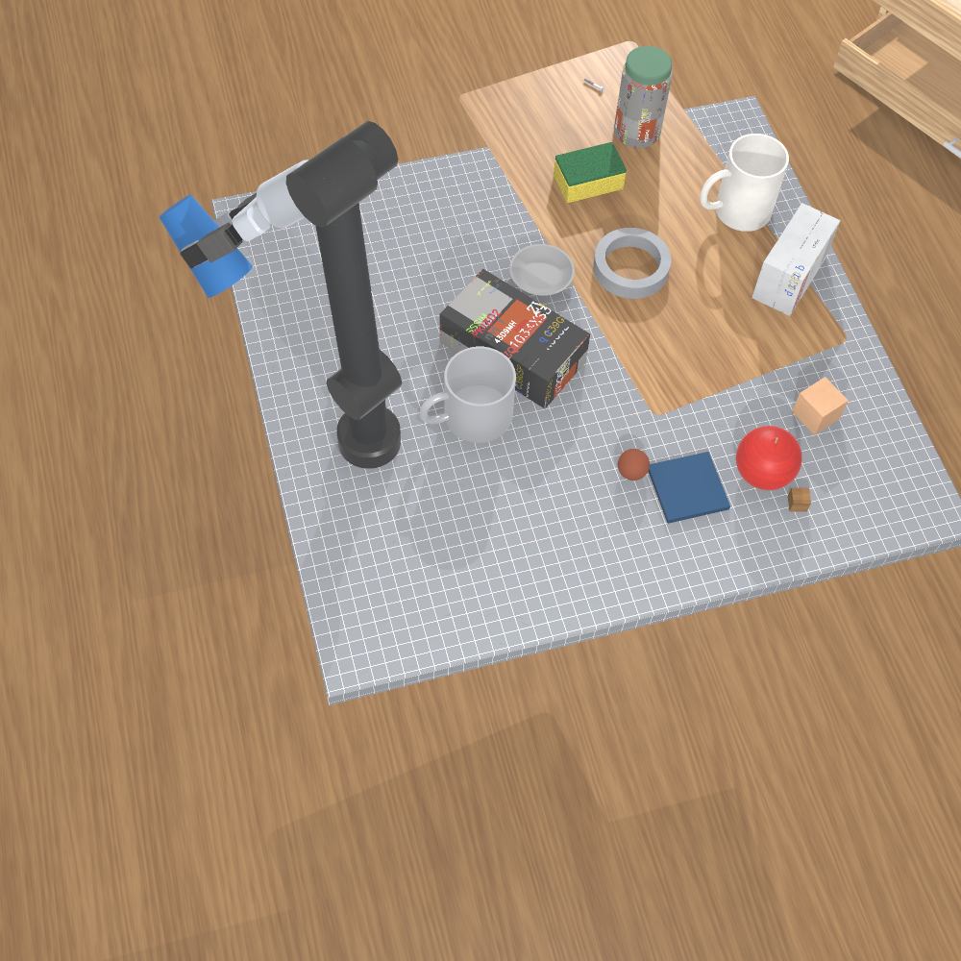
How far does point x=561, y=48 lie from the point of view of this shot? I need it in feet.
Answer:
about 10.1 ft
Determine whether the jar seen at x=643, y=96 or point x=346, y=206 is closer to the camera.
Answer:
point x=346, y=206
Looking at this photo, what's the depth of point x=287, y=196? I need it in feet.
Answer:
about 5.1 ft
